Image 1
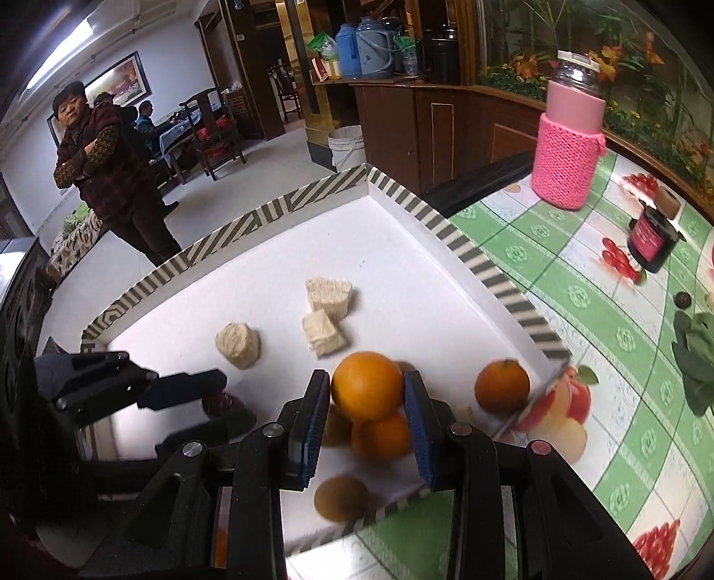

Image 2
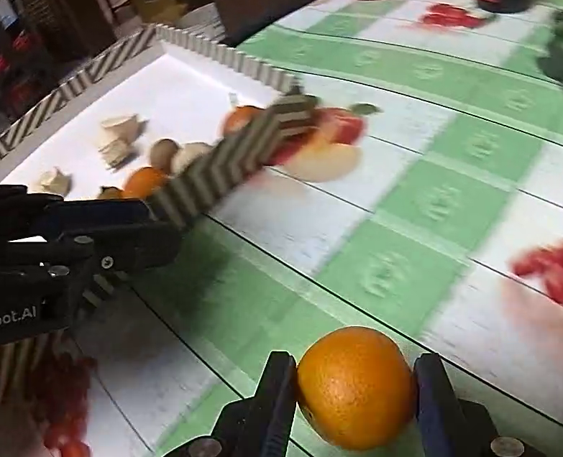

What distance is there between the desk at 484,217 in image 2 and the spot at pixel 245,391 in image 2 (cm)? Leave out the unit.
13.3
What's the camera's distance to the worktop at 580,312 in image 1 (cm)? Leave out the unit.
16.7
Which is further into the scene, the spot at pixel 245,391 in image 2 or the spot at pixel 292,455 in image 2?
spot at pixel 245,391 in image 2
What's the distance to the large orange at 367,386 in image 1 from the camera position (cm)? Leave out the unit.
10.7
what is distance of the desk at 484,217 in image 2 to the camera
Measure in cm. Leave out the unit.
19.1
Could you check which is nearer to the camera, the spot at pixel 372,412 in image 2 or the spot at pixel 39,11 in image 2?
spot at pixel 372,412 in image 2
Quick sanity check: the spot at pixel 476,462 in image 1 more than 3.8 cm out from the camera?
Yep
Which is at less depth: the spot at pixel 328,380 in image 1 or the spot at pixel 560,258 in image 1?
spot at pixel 328,380 in image 1
